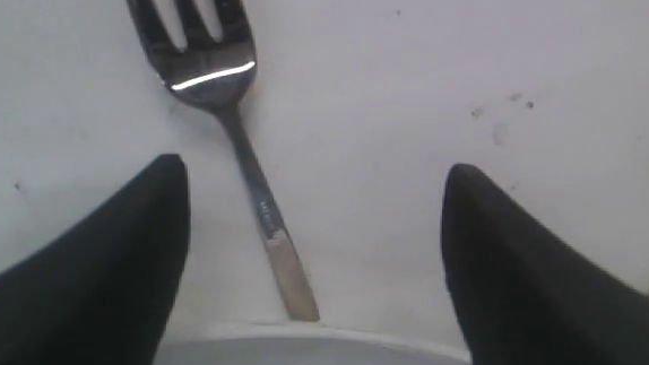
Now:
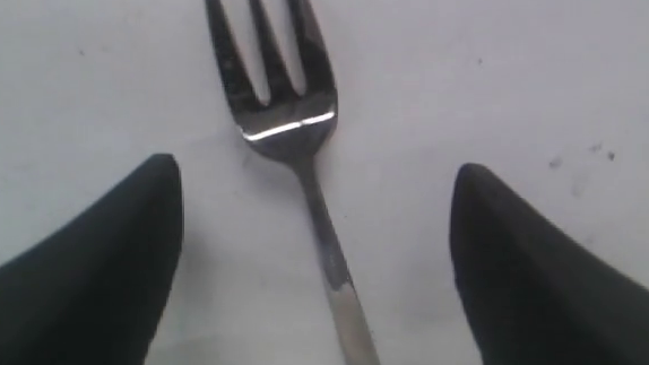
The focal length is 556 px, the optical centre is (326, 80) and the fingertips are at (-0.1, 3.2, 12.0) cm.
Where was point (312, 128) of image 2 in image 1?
[233, 77]
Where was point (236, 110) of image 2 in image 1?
[156, 61]
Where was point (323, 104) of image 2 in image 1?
[242, 54]
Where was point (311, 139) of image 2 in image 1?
[233, 88]
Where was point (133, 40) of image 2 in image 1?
out of view
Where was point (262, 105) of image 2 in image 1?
[179, 52]
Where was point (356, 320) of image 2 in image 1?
[293, 266]
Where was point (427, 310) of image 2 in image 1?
[361, 252]
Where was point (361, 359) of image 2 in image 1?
[298, 301]
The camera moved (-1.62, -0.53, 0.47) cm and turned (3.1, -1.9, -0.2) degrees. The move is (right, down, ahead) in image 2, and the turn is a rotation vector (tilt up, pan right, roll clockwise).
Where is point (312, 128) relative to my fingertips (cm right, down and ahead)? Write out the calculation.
In image 1: (233, 77)
Lens distortion: small
Corrected for the turn = (233, 77) rotated by (-3.1, 1.9, 0.2) degrees = (252, 107)
Parallax in x = 252 - 312 = -60 px
Pixels from centre = 252 - 326 = -74 px
Depth = (focal length * move right - pixels from centre * move ahead) / parallax = (556 * (-1.62) - (-74) * 0.47) / (-60) = (-900.72 - (-34.78)) / (-60) = -865.94 / (-60) = 14.4 cm
Right of the camera = (x - centre x) * depth / focal length = (312 - 326) * 14.4 / 556 = -0.4 cm
Down from the camera = (y - centre y) * depth / focal length = (128 - 80) * 14.4 / 556 = 1.2 cm
Offset = (right, down, depth) - fingertips = (-0.4, 1.2, 14.4) - (-0.1, 3.2, 12.0) = (-0.3, -2.0, 2.4) cm
Between the fingers? no
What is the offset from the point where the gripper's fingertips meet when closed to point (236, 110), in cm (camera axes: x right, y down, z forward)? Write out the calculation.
In image 1: (156, 61)
Lens distortion: small
Corrected for the turn = (156, 61) rotated by (-3.1, 1.9, 0.2) degrees = (176, 91)
Parallax in x = 176 - 236 = -60 px
Pixels from centre = 176 - 326 = -150 px
Depth = (focal length * move right - pixels from centre * move ahead) / parallax = (556 * (-1.62) - (-150) * 0.47) / (-60) = (-900.72 - (-70.5)) / (-60) = -830.22 / (-60) = 13.8 cm
Right of the camera = (x - centre x) * depth / focal length = (236 - 326) * 13.8 / 556 = -2.2 cm
Down from the camera = (y - centre y) * depth / focal length = (110 - 80) * 13.8 / 556 = 0.7 cm
Offset = (right, down, depth) - fingertips = (-2.2, 0.7, 13.8) - (-0.1, 3.2, 12.0) = (-2.1, -2.5, 1.8) cm
Between the fingers? no
